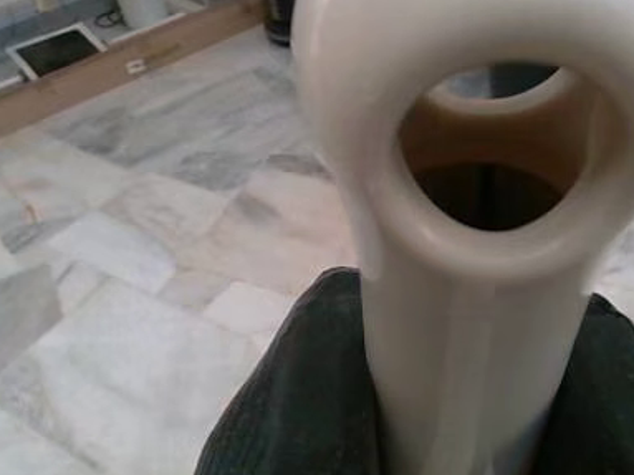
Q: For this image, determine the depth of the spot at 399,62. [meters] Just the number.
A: 0.061
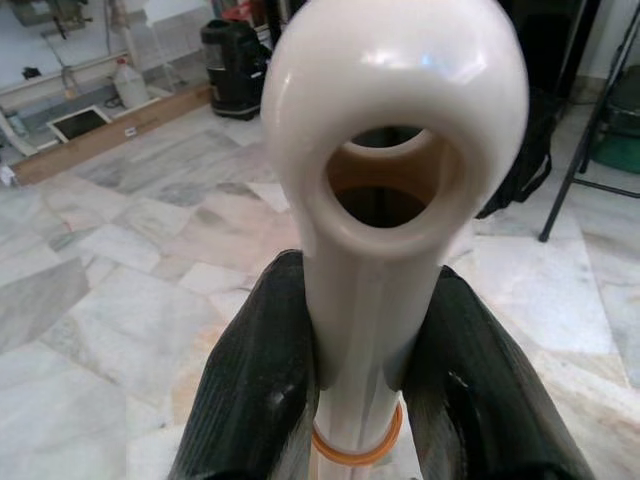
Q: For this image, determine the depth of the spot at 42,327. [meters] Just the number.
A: 1.087
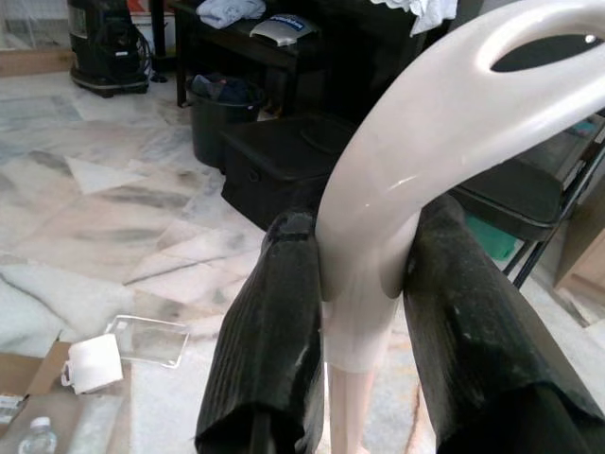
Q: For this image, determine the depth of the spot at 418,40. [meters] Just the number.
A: 1.157
